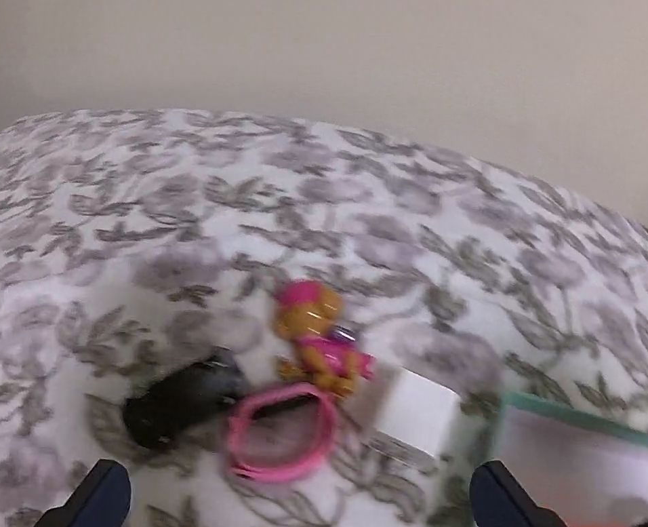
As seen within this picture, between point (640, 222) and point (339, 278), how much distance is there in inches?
16.40

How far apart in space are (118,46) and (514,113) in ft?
1.84

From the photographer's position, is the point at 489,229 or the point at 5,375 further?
the point at 489,229

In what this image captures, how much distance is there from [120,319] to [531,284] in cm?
32.7

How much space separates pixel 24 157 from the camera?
49.1cm

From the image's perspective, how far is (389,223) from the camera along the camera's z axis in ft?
1.20

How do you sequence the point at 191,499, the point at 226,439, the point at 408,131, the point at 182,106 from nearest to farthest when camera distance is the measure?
the point at 191,499 < the point at 226,439 < the point at 408,131 < the point at 182,106

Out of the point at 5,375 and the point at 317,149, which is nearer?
the point at 5,375

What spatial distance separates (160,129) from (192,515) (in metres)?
0.48

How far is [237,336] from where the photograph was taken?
27.3cm

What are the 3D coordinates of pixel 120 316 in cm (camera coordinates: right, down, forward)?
(-15.0, 3.5, 28.1)

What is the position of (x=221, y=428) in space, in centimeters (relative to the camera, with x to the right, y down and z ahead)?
(-5.9, 9.5, 22.3)

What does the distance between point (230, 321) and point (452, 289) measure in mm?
166

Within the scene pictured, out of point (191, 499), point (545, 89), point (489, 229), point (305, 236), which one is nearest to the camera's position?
point (191, 499)

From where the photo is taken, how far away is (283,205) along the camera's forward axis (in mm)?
378

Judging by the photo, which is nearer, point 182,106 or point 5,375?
point 5,375

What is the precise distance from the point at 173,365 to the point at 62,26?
2.160 feet

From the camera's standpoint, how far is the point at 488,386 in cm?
25.1

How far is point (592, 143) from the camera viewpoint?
412mm

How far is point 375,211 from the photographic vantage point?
376 millimetres

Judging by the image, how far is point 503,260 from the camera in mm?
340

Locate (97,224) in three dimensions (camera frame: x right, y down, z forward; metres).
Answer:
(-0.217, -0.047, 0.363)

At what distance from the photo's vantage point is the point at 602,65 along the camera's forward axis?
360 millimetres
